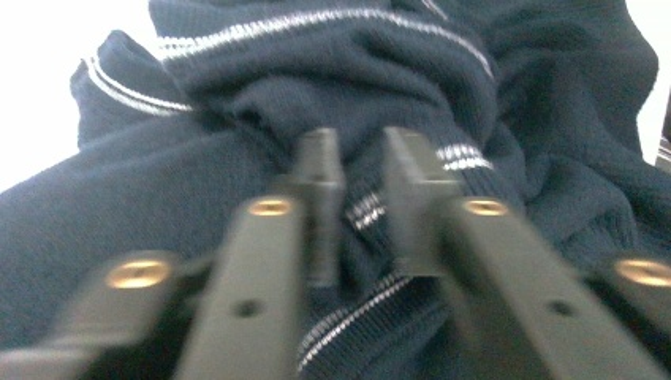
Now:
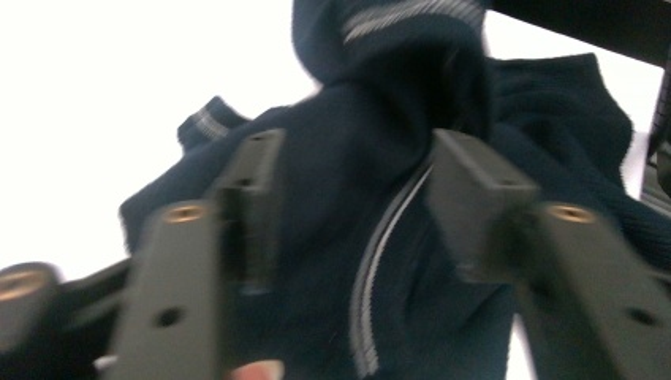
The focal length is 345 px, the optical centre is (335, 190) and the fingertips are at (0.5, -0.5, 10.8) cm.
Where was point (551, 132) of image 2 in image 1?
[556, 73]
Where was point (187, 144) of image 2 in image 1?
[82, 99]
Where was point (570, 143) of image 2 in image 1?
[577, 87]
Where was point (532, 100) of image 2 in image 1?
[536, 31]
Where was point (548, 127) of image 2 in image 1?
[553, 67]
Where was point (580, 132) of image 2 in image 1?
[591, 73]
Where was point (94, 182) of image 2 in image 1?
out of view
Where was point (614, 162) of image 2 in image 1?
[632, 109]
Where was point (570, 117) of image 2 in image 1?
[581, 54]
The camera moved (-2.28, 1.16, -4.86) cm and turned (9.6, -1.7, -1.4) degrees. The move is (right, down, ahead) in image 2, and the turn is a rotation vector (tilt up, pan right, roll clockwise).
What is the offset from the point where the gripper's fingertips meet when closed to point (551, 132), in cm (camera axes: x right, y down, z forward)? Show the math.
Same point in image 1: (556, 73)
Lens distortion: small
Corrected for the turn = (556, 73) rotated by (-9.6, 1.7, 1.4) degrees = (563, 138)
Shift in x = 563 − 551 = 12 px
Pixels from centre = 563 − 335 = 228 px
Depth = (focal length × move right − pixels from centre × move ahead) ÷ shift = (345 × (-2.28) − 228 × (-4.86)) ÷ 12 = (-786.6 − (-1108.08)) ÷ 12 = 321.48 ÷ 12 = 26.8 cm
Right of the camera ≈ 16.9 cm
Down from the camera ≈ -4.6 cm
Offset = (right, down, depth) − fingertips = (16.9, -4.6, 26.8) − (0.5, -0.5, 10.8) = (16.4, -4.1, 16.0) cm
Would the fingertips close on that exact spot? no
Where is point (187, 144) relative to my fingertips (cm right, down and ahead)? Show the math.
Same point in image 1: (82, 99)
Lens distortion: small
Corrected for the turn = (82, 99) rotated by (-9.6, 1.7, 1.4) degrees = (106, 154)
Shift in x = 106 − 187 = -81 px
Pixels from centre = 106 − 335 = -229 px
Depth = (focal length × move right − pixels from centre × move ahead) ÷ shift = (345 × (-2.28) − (-229) × (-4.86)) ÷ (-81) = (-786.6 − 1112.94) ÷ (-81) = -1899.54 ÷ (-81) = 23.5 cm
Right of the camera = (x − centre x) × depth ÷ focal length = (187 − 335) × 23.5 ÷ 345 = -10.1 cm
Down from the camera = (y − centre y) × depth ÷ focal length = (144 − 190) × 23.5 ÷ 345 = -3.1 cm
Offset = (right, down, depth) − fingertips = (-10.1, -3.1, 23.5) − (0.5, -0.5, 10.8) = (-10.6, -2.6, 12.7) cm
Would the fingertips close on that exact spot? no
